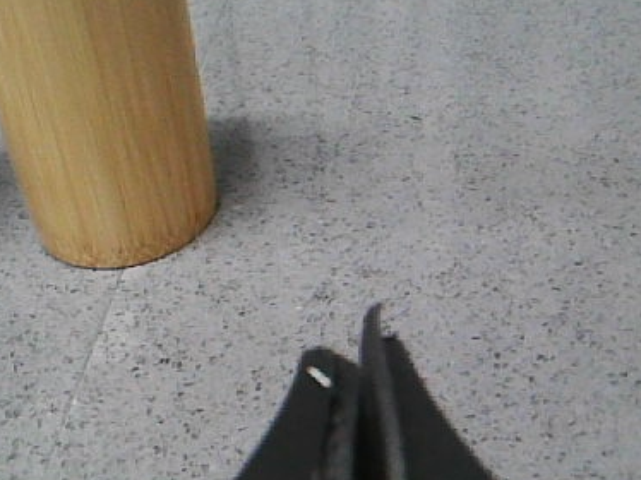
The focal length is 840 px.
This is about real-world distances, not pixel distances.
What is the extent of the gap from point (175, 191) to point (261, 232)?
4.3 centimetres

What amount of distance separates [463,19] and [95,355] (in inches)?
12.25

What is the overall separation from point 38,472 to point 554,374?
176 mm

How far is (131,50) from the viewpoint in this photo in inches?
11.71

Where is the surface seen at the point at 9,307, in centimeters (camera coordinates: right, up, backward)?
(-12.3, -2.6, -34.2)

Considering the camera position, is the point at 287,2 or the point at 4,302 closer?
the point at 4,302

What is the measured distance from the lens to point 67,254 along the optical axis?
0.355m

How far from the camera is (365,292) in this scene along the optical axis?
0.335 m

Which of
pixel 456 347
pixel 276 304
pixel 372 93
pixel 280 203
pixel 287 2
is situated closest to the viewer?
pixel 456 347

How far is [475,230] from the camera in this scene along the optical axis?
0.358 metres

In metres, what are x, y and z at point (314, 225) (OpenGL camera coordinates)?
(-0.003, 0.006, -0.369)

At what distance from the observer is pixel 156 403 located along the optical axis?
301 millimetres

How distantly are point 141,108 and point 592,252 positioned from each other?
0.188 meters

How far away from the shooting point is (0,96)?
312 mm

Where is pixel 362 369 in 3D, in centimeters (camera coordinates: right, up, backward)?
(0.5, -1.6, -10.6)

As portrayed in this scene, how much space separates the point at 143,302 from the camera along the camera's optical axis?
0.339 m

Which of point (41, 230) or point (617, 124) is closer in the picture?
point (41, 230)

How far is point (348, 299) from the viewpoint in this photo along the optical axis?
13.10 inches

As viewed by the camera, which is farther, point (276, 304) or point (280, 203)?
point (280, 203)

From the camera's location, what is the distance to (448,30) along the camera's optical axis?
0.501 m

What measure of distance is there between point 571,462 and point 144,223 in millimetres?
183

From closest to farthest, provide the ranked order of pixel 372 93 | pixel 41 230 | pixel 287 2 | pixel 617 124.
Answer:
pixel 41 230 < pixel 617 124 < pixel 372 93 < pixel 287 2

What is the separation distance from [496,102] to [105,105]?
0.704ft
